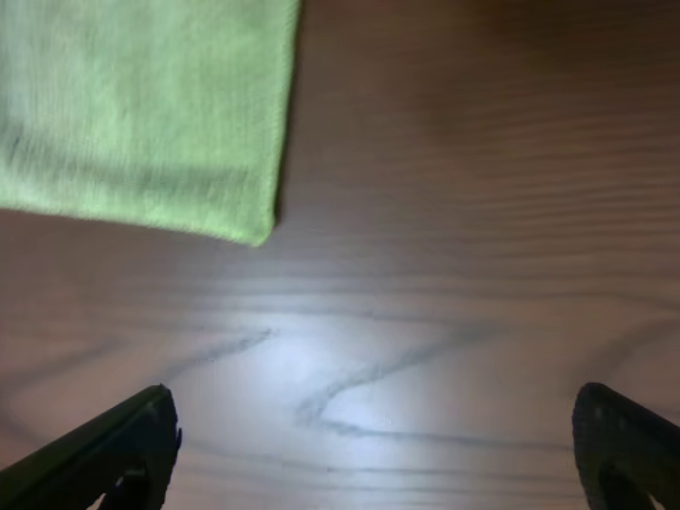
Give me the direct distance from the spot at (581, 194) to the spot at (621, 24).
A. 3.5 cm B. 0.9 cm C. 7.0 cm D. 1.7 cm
C.
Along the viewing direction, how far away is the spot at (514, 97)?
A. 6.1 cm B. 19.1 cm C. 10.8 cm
B.
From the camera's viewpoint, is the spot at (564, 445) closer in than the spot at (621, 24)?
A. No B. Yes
A.
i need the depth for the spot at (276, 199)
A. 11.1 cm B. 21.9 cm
B.
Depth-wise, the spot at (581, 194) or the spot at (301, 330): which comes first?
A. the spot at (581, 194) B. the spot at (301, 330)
A.
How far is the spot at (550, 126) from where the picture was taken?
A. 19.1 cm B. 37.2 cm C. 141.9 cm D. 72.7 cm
A.
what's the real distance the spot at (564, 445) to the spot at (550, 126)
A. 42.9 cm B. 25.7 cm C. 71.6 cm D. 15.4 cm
D.
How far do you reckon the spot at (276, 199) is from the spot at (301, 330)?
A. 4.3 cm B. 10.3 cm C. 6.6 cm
C.
